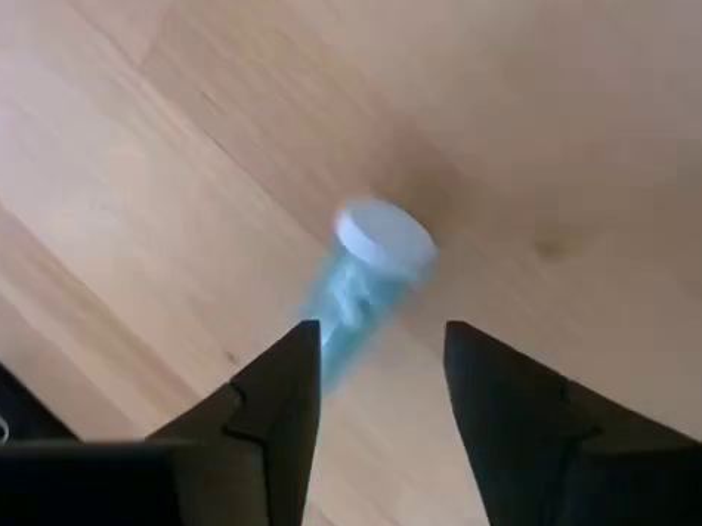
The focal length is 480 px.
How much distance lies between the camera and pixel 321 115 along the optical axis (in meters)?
0.14

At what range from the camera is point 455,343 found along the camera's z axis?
0.321 ft

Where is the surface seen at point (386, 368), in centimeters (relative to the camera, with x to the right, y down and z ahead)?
(1.2, 3.6, 16.3)

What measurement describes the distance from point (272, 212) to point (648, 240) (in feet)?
0.35

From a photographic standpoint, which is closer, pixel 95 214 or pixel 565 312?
pixel 565 312

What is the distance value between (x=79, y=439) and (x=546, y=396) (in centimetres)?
25.7

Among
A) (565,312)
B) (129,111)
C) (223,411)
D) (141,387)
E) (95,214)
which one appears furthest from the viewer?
(141,387)

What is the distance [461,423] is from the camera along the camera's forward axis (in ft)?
0.32

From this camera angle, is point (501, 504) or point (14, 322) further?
point (14, 322)

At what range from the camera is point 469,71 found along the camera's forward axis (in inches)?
4.73

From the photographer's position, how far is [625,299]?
0.420ft

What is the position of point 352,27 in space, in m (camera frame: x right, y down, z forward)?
(0.000, -0.062, 0.126)

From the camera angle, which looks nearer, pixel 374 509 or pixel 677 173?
pixel 677 173

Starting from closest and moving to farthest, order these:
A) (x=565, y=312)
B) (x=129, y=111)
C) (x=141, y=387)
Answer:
(x=565, y=312) → (x=129, y=111) → (x=141, y=387)

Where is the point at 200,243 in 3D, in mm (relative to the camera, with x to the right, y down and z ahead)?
(-54, -7, 170)

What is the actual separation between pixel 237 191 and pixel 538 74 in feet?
0.31

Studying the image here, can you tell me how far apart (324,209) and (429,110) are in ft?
0.14

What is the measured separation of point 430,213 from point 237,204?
0.211ft

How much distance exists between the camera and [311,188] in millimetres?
147

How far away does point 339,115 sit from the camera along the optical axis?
0.14 metres

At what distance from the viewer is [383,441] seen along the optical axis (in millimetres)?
176

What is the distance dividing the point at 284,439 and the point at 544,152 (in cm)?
9.6

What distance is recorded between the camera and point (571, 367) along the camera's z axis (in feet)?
0.46
